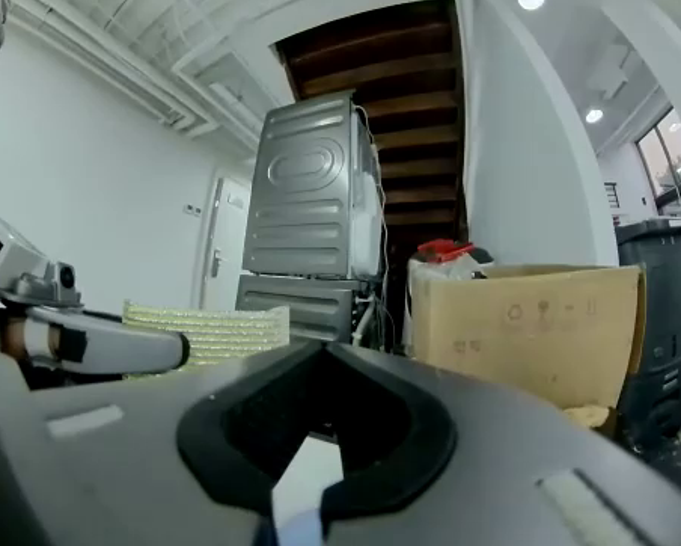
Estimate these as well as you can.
In camera coordinates, the scrubber at pixel (x=208, y=332) has a depth of 14.4 centimeters.
The estimated depth of the surface at (x=513, y=325) from the camera is 39.3 centimeters.
The surface at (x=306, y=112) and the surface at (x=500, y=220) differ in depth, and the closer of them is the surface at (x=306, y=112).
From where the picture was taken, the surface at (x=250, y=91) is about 154.9 centimeters away.
The image puts the surface at (x=181, y=119) at a depth of 157.4 centimeters.
The surface at (x=128, y=148) is at a depth of 131.1 centimeters.
The distance from the camera to the surface at (x=314, y=145) is 85.0 centimeters.
